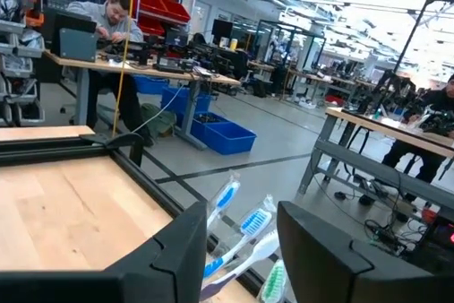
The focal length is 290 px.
1. Gripper-to-toothbrush @ [257, 220] alignment offset, please.
Shift 0.030 metres to the right and 0.090 metres down.
2. What advance is still needed to bring the fingertips level with the toothbrush @ [257, 220]?
0.137 metres.
